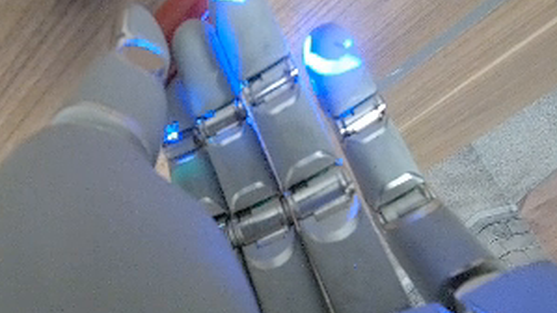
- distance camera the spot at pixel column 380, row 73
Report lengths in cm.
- I'd say 36.0 cm.
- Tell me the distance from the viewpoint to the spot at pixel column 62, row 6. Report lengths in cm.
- That's 18.1 cm.
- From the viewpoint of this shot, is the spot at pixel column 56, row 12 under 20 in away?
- yes
